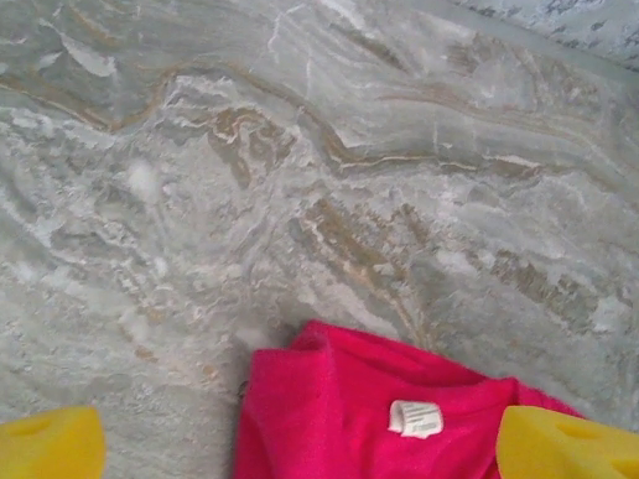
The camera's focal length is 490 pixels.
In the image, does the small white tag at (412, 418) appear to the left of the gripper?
no
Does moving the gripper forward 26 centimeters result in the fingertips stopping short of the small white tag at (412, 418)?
no
